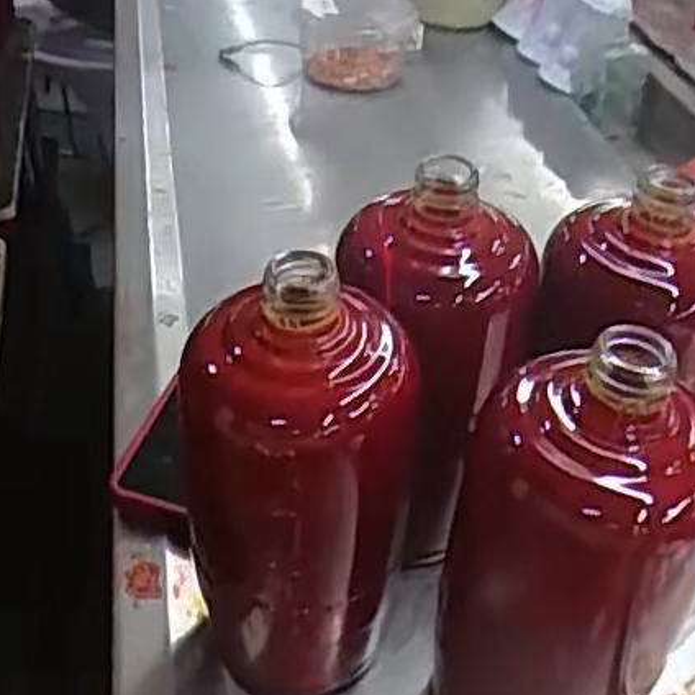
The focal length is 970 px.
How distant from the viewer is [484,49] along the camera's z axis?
1.02 metres

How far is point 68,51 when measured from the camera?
1616mm

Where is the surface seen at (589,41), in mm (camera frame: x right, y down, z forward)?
(221, -280, 874)

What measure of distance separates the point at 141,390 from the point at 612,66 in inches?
21.57

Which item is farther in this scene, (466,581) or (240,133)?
(240,133)

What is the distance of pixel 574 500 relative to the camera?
29.9cm

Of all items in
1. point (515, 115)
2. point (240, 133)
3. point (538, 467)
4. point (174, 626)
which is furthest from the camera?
point (515, 115)

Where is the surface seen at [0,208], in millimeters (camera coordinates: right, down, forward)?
(-363, -146, 1006)

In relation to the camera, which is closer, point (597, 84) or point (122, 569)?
point (122, 569)

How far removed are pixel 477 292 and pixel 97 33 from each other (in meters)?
1.34

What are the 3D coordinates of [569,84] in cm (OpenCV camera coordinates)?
(21.6, -25.6, 93.2)

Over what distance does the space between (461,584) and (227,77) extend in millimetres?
666

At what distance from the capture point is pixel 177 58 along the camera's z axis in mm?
1075

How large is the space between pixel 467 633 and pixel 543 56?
2.361ft

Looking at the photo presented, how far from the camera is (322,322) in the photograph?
0.32 meters

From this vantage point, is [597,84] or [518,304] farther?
[597,84]

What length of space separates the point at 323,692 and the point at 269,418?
15.4 cm

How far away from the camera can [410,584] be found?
45.9cm

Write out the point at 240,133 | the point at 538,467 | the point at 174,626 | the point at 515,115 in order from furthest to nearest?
the point at 515,115 > the point at 240,133 > the point at 174,626 > the point at 538,467

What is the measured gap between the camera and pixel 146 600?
17.28 inches

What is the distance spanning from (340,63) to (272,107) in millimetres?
88

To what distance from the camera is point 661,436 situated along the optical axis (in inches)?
11.58

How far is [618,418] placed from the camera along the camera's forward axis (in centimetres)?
29.6
